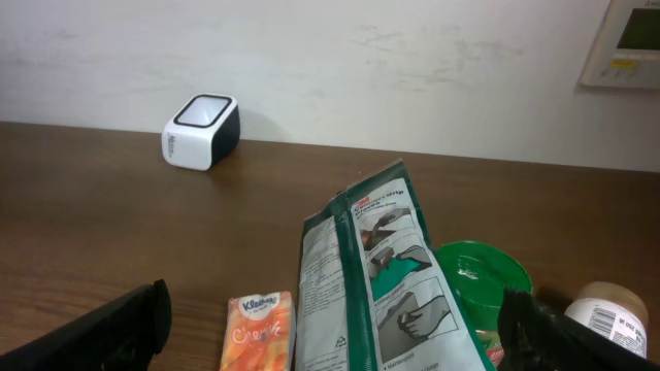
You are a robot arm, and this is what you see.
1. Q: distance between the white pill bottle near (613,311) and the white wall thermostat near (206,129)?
roughly 20.1 inches
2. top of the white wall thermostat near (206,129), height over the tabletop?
roughly 3.4 inches
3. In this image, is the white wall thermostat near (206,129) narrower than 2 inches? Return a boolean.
false
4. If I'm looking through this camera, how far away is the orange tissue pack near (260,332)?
roughly 10.0 inches
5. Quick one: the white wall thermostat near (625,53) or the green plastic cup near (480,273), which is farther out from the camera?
the white wall thermostat
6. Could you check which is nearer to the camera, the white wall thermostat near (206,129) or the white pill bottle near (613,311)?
the white pill bottle
